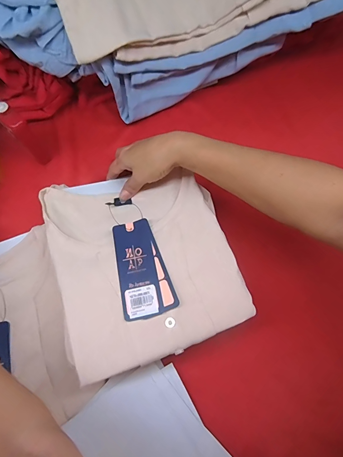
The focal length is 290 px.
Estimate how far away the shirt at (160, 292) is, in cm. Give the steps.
Edges: (52, 185), (118, 374)
Real size ≈ 25.2 cm
Apparent size = √((118 - 52)² + (374 - 185)²) = 200 px
Distance from the camera = focal length × real size / apparent size = 290 × 25.2 / 200 = 36.5 cm
